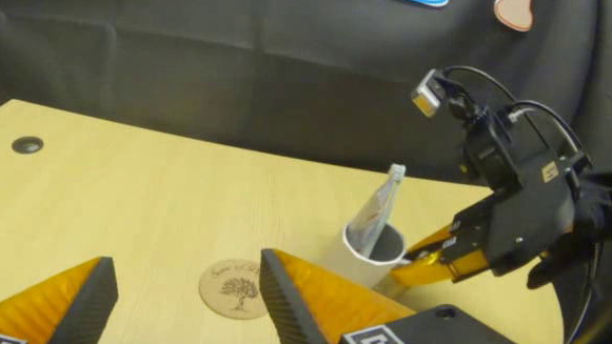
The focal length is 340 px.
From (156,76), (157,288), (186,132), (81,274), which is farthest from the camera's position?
(186,132)

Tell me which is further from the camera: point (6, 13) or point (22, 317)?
point (6, 13)

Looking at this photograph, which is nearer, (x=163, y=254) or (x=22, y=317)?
(x=22, y=317)

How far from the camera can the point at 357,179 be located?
30.77 inches

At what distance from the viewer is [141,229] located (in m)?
0.431

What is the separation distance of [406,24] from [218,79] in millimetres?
465

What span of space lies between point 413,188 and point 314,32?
470 millimetres

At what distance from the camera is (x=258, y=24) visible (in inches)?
26.12

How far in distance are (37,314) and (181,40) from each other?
2.371 feet

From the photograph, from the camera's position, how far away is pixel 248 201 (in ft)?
1.919

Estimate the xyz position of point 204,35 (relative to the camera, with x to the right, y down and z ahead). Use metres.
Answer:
(-0.212, -0.345, 0.656)

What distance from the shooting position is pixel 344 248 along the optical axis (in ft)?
1.306

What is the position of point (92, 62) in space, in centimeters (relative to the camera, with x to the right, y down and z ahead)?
(-49.8, -29.0, 62.8)

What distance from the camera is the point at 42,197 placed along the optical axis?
14.95 inches

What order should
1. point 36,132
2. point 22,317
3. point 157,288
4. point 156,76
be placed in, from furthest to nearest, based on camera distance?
point 156,76 > point 36,132 > point 157,288 > point 22,317

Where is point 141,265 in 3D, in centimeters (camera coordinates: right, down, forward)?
(-19.7, 14.7, 38.0)

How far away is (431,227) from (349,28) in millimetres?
508

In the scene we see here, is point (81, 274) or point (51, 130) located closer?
point (81, 274)

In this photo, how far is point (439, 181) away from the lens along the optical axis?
0.907 metres

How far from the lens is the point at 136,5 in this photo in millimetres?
586

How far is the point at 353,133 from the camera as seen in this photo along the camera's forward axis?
0.809 meters

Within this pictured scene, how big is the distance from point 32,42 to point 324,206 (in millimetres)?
832

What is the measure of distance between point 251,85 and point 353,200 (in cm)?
36.7
